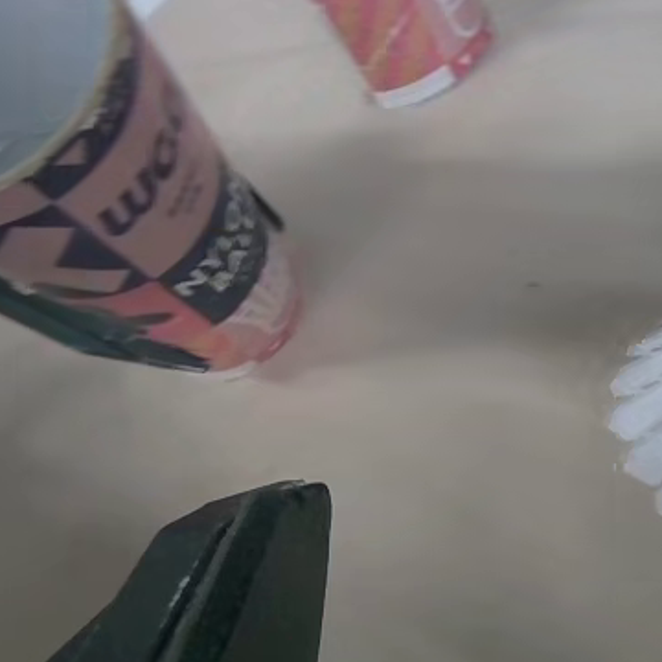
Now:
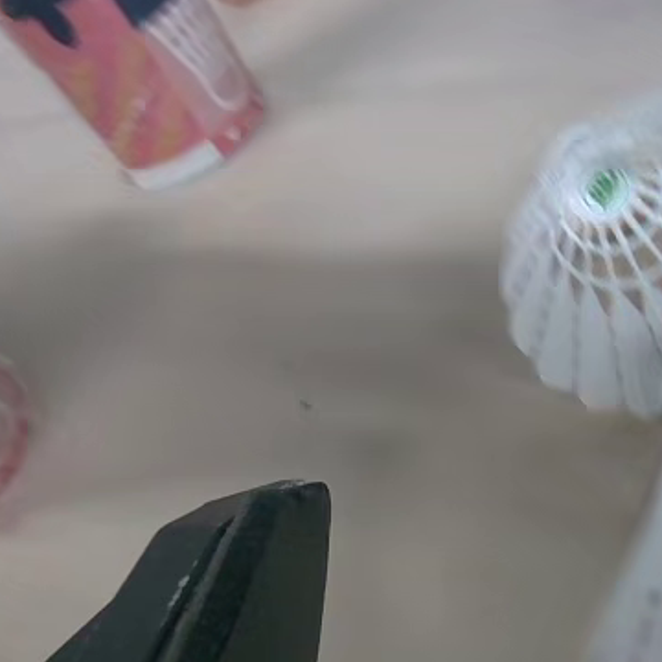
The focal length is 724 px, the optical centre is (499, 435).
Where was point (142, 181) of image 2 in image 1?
[385, 101]
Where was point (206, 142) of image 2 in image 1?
[444, 67]
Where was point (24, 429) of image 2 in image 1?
[299, 302]
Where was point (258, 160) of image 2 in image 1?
[487, 83]
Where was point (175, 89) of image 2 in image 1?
[424, 18]
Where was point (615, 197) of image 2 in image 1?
out of view
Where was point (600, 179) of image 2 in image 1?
out of view
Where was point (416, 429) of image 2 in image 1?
[632, 307]
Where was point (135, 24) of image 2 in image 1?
out of view
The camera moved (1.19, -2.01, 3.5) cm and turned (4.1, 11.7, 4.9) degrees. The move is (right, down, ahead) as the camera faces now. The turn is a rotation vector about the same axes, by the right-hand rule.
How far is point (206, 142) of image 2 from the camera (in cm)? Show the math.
Same point in image 1: (444, 67)
Lens distortion: small
With the camera's turn undone = (444, 67) rotated by (-4.1, -11.7, -4.9) degrees = (265, 129)
Parallax in x = 265 - 206 = 59 px
Pixels from centre = 265 - 499 = -234 px
Depth = (focal length * move right - pixels from centre * move ahead) / parallax = (724 * 1.19 - (-234) * 3.5) / 59 = (861.56 - (-819)) / 59 = 1680.56 / 59 = 28.5 cm
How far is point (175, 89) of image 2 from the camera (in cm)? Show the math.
Same point in image 1: (424, 18)
Lens distortion: small
With the camera's turn undone = (424, 18) rotated by (-4.1, -11.7, -4.9) degrees = (241, 81)
Parallax in x = 241 - 175 = 66 px
Pixels from centre = 241 - 499 = -258 px
Depth = (focal length * move right - pixels from centre * move ahead) / parallax = (724 * 1.19 - (-258) * 3.5) / 66 = (861.56 - (-903)) / 66 = 1764.56 / 66 = 26.7 cm
